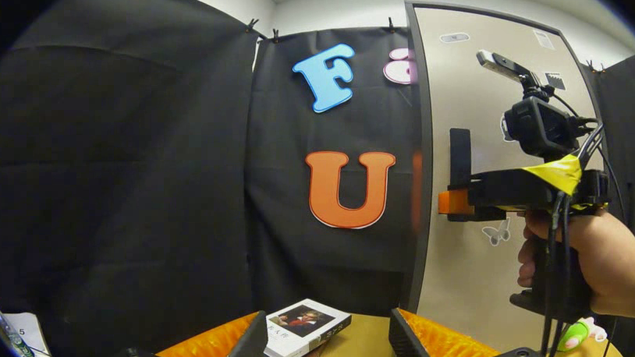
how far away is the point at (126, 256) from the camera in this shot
59.3cm

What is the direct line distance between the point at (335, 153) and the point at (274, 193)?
28.1cm

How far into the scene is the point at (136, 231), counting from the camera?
62.7cm

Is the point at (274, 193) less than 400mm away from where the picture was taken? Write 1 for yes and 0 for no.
0

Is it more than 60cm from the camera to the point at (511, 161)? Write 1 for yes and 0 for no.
0

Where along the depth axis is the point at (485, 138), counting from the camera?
31.3cm

